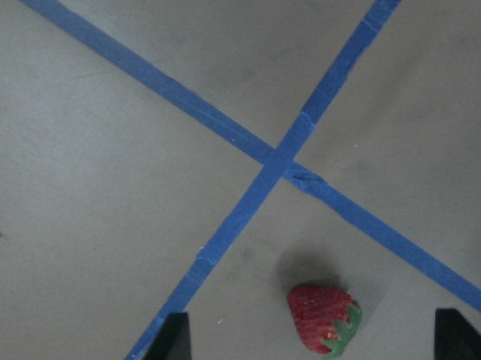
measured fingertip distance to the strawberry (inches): 1
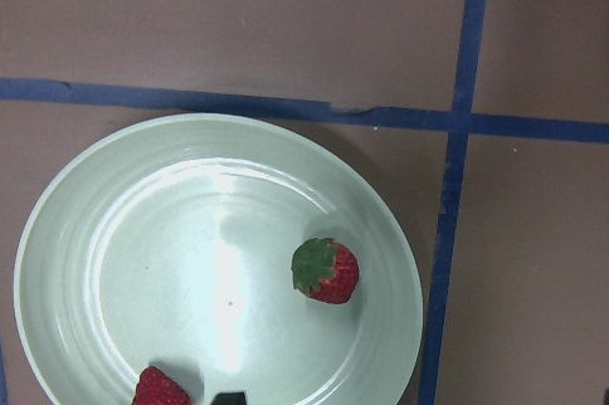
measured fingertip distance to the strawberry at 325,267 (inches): 5
